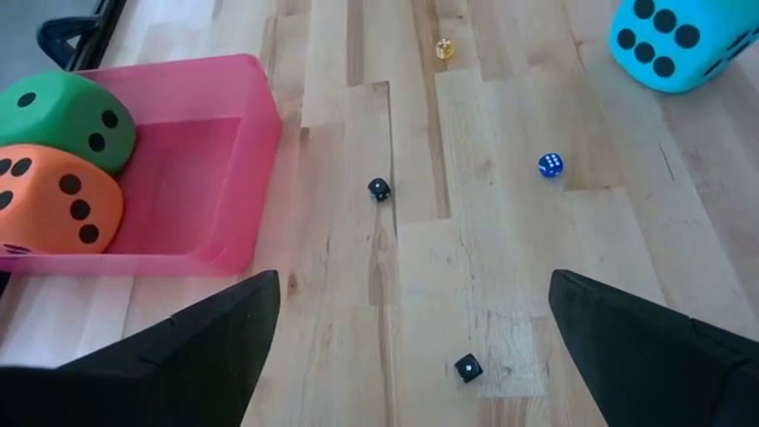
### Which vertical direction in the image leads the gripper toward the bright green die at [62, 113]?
up

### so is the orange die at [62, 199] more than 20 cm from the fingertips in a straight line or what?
yes

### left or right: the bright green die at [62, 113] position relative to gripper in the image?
left

